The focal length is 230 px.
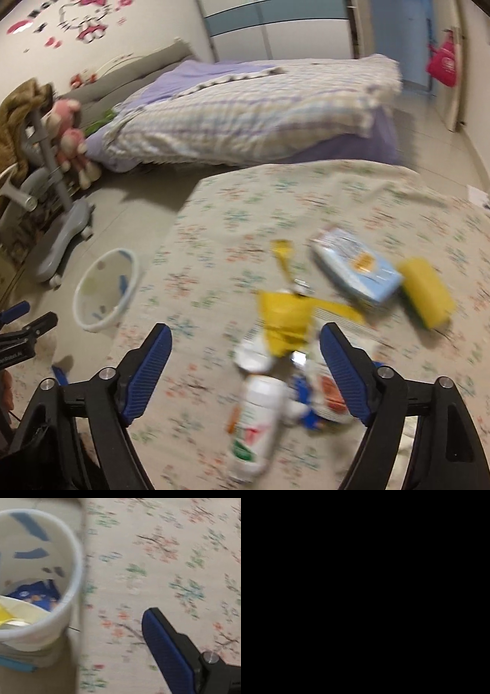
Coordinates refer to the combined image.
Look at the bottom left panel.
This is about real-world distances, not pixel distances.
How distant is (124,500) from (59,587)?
0.665 ft

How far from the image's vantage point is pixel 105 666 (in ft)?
0.709

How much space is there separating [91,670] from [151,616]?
0.406 ft

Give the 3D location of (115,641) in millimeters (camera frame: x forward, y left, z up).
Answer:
(228, 3, -45)

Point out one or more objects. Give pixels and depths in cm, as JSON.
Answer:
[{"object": "white trash bin", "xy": [12, 575], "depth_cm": 39.0}, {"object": "floral-covered table", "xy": [167, 545], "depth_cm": 28.4}]

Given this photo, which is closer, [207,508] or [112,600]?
[112,600]

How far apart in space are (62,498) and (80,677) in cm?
65.2

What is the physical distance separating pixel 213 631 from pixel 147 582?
0.327 ft

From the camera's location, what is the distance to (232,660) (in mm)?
240

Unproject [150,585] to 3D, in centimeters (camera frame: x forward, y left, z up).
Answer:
(25.7, -3.3, 1.0)

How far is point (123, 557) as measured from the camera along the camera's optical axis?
0.884ft

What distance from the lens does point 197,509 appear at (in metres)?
0.329

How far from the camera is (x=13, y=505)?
64.5 cm

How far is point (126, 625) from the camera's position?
0.774ft

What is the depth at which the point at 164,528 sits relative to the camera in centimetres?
29.6

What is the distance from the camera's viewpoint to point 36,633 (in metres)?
0.221

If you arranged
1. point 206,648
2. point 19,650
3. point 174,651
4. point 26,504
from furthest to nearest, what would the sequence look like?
point 26,504 → point 19,650 → point 206,648 → point 174,651

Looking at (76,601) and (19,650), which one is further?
(19,650)
